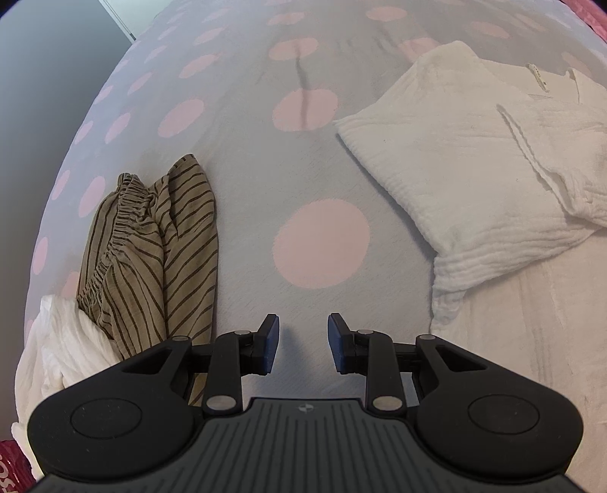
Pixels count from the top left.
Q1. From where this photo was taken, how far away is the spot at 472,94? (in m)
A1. 0.234

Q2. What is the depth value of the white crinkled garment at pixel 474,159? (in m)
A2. 0.209

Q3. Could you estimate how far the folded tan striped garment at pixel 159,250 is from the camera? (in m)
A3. 0.225

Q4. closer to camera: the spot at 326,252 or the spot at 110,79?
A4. spot at 326,252

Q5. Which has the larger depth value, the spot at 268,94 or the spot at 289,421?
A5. spot at 268,94

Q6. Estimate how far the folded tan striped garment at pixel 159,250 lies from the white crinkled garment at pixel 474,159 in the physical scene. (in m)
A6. 0.287

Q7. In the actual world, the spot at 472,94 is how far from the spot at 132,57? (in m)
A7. 0.878

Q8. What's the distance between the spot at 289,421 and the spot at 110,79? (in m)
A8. 0.932

